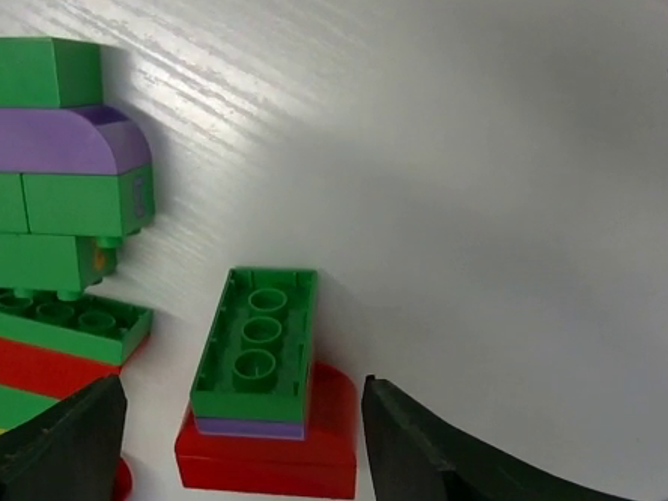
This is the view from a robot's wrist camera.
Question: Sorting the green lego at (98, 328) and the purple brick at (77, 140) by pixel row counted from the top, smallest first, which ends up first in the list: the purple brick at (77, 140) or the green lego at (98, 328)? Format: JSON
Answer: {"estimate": "the purple brick"}

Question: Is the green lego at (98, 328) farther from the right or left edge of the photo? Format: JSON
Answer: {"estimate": "right"}

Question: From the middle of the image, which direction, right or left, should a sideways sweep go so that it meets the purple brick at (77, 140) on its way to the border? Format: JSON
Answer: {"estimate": "left"}

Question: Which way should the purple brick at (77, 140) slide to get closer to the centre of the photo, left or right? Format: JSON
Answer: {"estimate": "right"}

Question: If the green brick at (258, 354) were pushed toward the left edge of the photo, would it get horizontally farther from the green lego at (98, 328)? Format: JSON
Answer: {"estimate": "no"}

